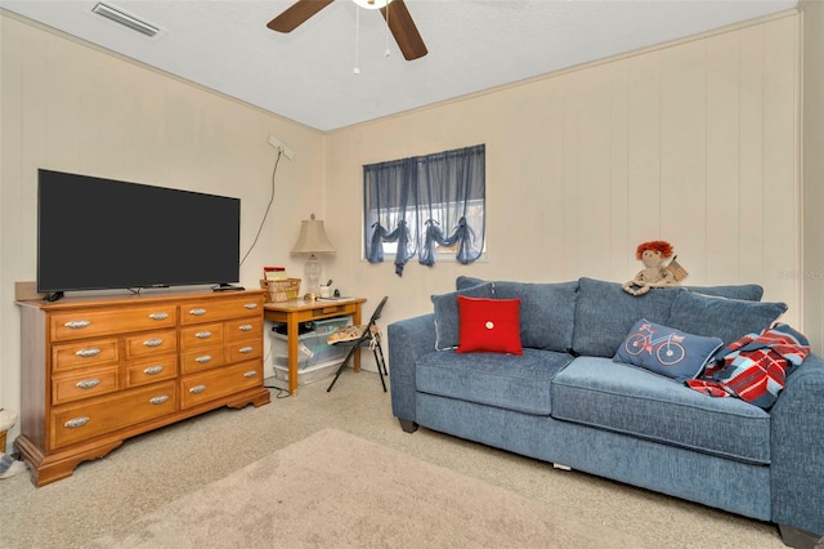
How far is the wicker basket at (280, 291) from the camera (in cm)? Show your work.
Edges: (261, 287), (300, 284)
True span: about 36.9 cm
Span in the image = sqrt((300 - 261)^2 + (287 - 284)^2) = 39 px
Focal length: about 380 px
Depth = focal length * true span / span in the image = 380 * 36.9 / 39 = 359.5 cm
